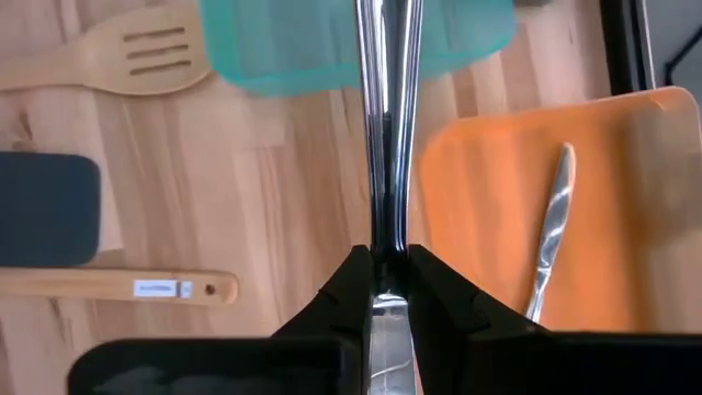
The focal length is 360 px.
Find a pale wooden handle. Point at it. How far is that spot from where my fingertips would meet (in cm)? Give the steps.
Where the fingertips would meet: pixel (392, 258), depth ≈ 10.9 cm
Pale wooden handle: pixel (183, 286), depth ≈ 25.9 cm
Forward = object depth − fingertip depth = 25.9 − 10.9 = 15.0 cm
Right of the fingertips ≈ -13.9 cm
Down from the fingertips ≈ 4.7 cm
Distance = √(forward² + right² + down²) = √(15.0² + (-13.9)² + 4.7²) = 21.0 cm
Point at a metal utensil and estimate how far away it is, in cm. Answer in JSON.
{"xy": [562, 190], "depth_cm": 29.3}
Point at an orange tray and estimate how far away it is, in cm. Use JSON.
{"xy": [625, 285], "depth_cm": 30.7}
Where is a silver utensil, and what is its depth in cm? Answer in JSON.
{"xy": [388, 18], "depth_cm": 9.5}
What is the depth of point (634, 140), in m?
0.279
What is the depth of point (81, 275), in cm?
25.2
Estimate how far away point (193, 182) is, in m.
0.262
